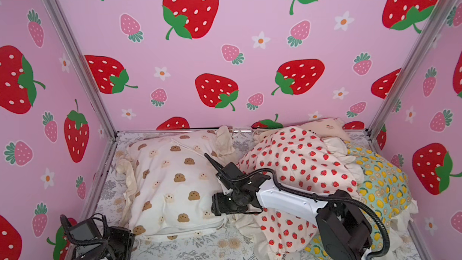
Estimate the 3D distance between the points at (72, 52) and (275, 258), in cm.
95.4
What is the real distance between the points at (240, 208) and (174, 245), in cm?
27.5
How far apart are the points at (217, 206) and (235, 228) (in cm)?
13.6
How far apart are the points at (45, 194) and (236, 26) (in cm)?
80.8
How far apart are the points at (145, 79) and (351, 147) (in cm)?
81.0
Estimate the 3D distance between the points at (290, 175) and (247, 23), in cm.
52.4
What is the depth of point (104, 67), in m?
1.019
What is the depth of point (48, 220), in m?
0.836
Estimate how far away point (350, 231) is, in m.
0.555
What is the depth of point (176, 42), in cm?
95.9
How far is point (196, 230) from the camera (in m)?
0.935
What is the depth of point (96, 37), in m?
0.940
